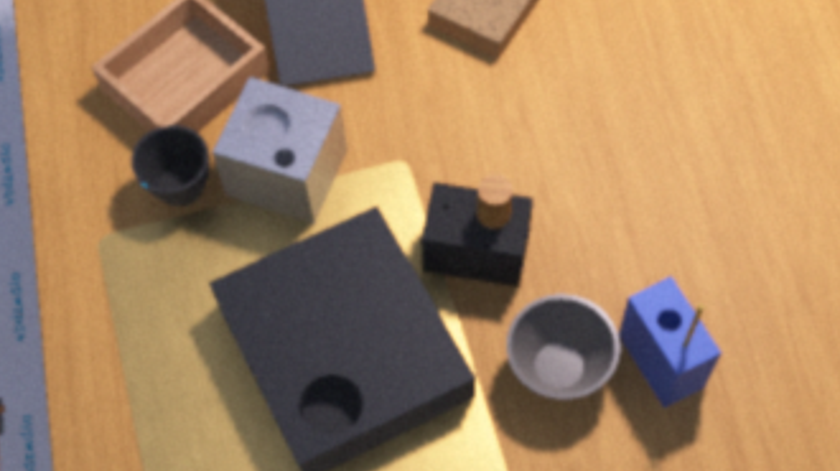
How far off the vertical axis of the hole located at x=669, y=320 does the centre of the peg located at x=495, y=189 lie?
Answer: 6.5 inches
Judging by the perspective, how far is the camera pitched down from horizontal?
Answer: 62 degrees
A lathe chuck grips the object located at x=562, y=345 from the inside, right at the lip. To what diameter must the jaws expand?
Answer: 3.2 inches
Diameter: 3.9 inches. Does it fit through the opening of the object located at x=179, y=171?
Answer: No
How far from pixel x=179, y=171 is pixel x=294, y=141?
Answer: 5.0 inches
